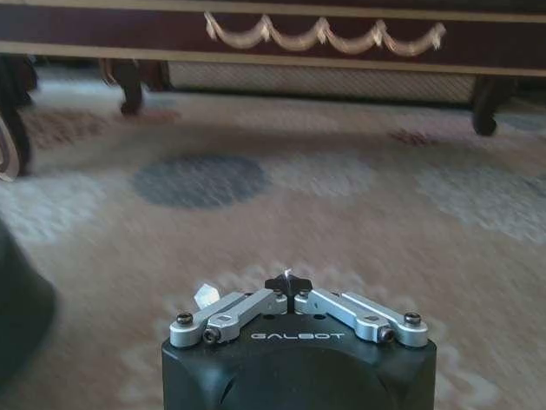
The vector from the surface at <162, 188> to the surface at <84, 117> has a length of 81.3 centimetres.
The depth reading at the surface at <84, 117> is 139.0 centimetres.
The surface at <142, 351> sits 42.9 centimetres from the camera.
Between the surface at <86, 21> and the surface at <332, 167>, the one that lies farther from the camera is the surface at <332, 167>.
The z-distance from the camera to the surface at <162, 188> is 84.2 centimetres.
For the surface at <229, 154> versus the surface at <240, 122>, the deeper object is the surface at <240, 122>.
